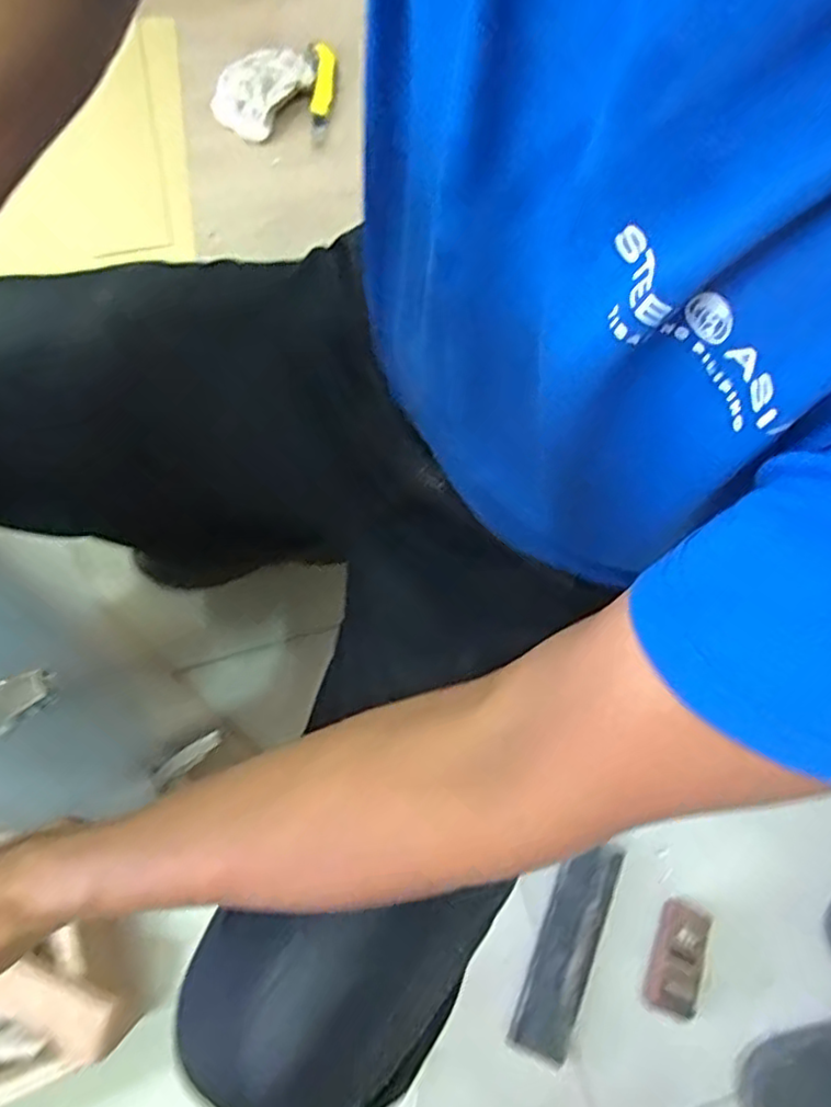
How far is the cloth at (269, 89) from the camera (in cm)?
101.8
